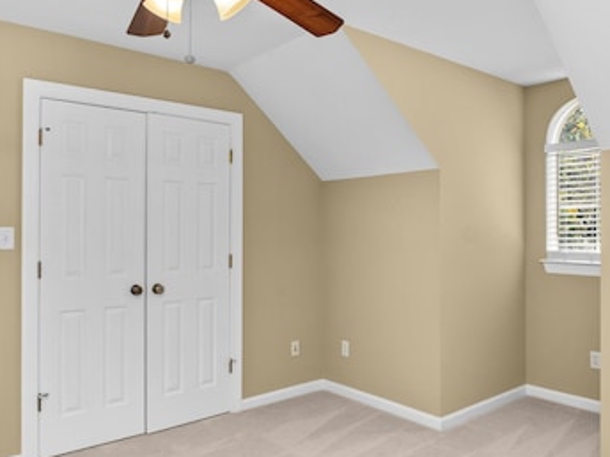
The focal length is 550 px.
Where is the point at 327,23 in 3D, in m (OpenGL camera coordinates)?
(0.08, 0.74, -1.95)

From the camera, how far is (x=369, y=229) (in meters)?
4.13

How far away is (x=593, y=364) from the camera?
12.8ft

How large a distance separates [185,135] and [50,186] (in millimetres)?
922

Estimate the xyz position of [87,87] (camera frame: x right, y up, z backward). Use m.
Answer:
(-1.31, 0.86, -3.36)

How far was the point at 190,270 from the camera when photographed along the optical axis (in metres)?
3.80

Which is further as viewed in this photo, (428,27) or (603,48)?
(428,27)

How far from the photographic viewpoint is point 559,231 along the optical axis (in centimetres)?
413

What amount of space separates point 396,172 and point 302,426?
187cm

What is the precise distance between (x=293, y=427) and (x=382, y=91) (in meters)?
2.28

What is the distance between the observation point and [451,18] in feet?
9.46

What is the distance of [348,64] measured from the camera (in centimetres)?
330

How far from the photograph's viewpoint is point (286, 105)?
12.9 feet

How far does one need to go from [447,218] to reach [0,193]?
2722mm

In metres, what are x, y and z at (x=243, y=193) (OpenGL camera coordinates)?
(-0.45, 0.26, -4.08)

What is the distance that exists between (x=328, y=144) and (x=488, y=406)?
7.42ft

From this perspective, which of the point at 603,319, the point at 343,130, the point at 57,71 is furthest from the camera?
the point at 343,130

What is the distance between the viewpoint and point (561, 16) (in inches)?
89.5

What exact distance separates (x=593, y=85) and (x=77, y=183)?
9.41 feet

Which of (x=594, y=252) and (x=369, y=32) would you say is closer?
(x=369, y=32)

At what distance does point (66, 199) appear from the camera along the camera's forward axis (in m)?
3.29

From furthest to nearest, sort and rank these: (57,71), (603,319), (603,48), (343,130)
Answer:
(343,130) > (57,71) > (603,319) > (603,48)
